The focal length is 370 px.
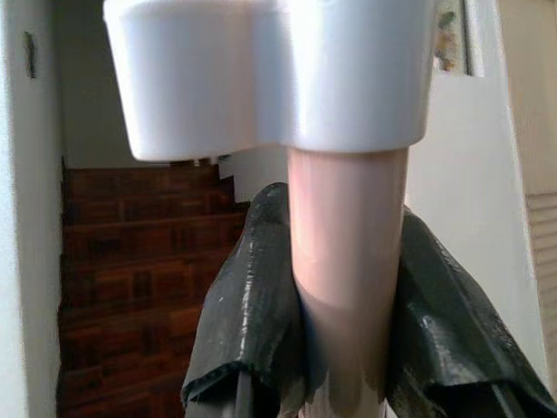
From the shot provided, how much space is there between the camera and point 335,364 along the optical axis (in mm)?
64

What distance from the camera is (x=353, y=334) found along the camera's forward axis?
0.199 feet

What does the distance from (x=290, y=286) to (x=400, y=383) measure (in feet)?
0.080

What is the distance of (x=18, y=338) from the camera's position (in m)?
0.579

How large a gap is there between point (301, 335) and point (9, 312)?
2.230 ft

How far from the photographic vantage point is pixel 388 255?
0.189 ft

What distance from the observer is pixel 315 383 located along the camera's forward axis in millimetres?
66

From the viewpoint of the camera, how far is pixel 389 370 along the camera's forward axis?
0.065 metres

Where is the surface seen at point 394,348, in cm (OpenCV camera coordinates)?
(2.0, 2.4, 6.2)

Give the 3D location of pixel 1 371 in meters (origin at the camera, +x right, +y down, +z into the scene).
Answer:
(-0.424, 0.248, 0.562)

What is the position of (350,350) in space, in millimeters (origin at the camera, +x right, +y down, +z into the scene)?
(12, 24, 62)

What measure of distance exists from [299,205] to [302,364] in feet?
0.090

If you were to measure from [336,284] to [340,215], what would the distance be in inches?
0.44

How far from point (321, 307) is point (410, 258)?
0.059 feet

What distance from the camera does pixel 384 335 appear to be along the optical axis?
0.063 m

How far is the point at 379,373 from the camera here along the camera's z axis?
6.6 cm

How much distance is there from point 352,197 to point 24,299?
727mm

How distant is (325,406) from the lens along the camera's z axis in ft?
0.223
